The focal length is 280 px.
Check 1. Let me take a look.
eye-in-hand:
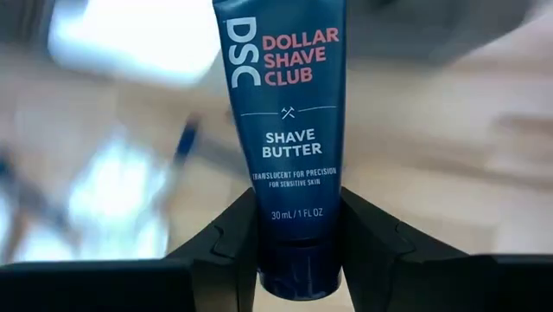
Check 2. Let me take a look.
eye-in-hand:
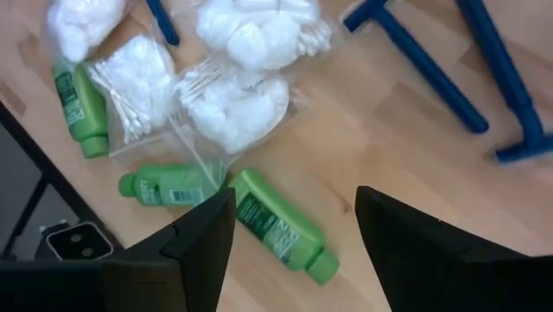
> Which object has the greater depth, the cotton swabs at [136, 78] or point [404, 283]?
cotton swabs at [136, 78]
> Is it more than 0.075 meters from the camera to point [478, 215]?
Yes.
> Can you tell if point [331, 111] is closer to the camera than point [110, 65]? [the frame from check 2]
Yes.
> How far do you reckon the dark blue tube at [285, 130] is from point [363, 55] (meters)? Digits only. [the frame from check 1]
0.196
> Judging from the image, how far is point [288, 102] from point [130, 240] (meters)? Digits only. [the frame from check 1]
0.280
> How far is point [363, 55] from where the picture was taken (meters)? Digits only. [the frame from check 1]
0.239
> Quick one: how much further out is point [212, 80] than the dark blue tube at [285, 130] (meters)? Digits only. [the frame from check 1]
0.194
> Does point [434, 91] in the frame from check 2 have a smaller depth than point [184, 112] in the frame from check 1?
Yes.
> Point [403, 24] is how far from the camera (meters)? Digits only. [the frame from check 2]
0.190
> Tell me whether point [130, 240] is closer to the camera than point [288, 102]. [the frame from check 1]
No.
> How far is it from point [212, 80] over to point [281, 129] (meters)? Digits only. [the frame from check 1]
0.213
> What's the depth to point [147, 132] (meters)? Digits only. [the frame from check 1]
0.286
